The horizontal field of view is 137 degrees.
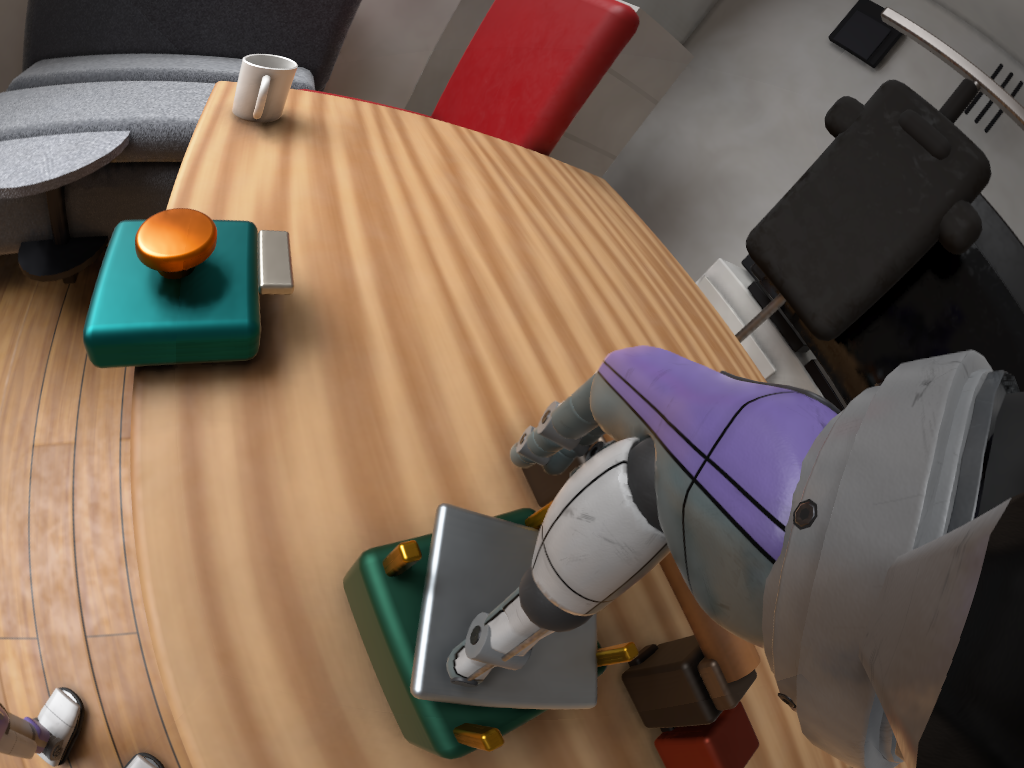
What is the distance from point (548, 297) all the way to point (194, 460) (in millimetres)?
382

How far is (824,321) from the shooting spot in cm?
85.5

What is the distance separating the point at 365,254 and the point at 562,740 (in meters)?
0.405

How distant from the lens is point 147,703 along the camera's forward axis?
0.435 m

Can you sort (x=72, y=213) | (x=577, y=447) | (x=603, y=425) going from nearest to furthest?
(x=603, y=425) → (x=577, y=447) → (x=72, y=213)

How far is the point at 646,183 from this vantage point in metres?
2.306

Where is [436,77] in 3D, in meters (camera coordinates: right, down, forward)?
(-0.373, -1.512, 1.718)

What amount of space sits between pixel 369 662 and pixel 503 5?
1.387 meters

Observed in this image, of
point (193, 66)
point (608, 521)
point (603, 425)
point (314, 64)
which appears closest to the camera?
point (608, 521)

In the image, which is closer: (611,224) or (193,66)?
(611,224)

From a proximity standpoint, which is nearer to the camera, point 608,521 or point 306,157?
point 608,521

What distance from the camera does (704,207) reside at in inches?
80.08

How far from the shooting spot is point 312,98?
52.1 cm

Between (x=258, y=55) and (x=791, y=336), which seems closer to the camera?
(x=258, y=55)

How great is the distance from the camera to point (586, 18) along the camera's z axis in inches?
26.26

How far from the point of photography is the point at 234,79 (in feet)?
3.018

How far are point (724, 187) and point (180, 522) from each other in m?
2.453

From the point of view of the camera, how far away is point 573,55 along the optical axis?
71.0cm

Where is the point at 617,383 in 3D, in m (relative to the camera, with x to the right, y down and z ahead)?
(0.029, 0.000, 0.116)

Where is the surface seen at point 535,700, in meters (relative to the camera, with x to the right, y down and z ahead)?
(0.010, 0.131, 0.144)

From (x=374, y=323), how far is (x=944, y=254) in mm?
1399

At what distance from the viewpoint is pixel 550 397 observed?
37.1 centimetres

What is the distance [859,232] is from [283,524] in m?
1.192
